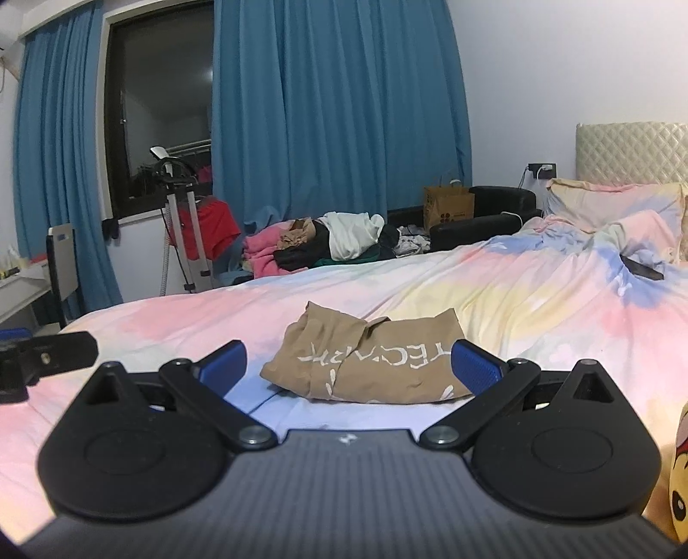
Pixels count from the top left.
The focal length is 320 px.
The camera sees pixel x=573, y=164 at a depth of 1196 mm.
The distance from the camera to pixel x=187, y=228 comes out to 1329 mm.
In this photo, of the bed @ x=495, y=301 and the tan garment @ x=366, y=366, the one closer to the camera is the tan garment.
The camera is separated from pixel x=514, y=113 by 1469 mm.
